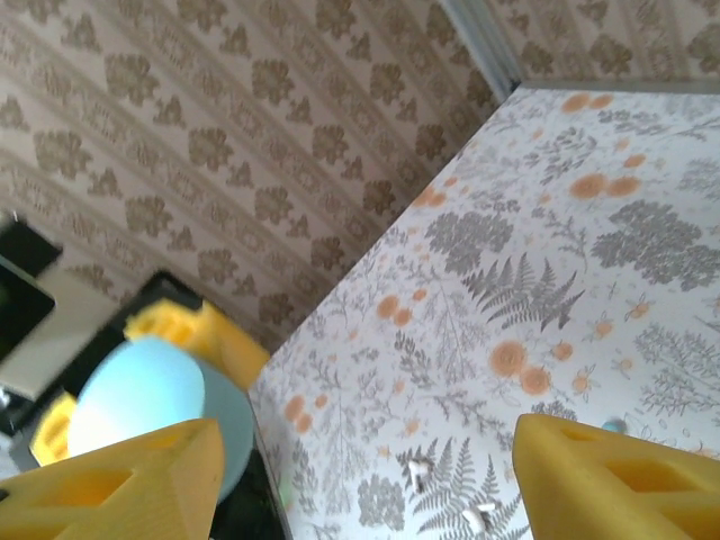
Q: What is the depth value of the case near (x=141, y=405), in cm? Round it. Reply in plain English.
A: Approximately 12 cm.
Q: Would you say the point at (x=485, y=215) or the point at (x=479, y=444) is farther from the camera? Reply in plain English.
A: It would be the point at (x=485, y=215).
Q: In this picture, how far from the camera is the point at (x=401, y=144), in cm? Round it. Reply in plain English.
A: Roughly 80 cm.
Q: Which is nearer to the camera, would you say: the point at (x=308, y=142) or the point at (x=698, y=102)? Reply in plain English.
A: The point at (x=698, y=102), by the look of it.
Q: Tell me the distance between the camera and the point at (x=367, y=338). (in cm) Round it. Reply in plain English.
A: It's roughly 63 cm from the lens.
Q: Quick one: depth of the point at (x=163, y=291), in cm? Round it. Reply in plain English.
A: About 19 cm.
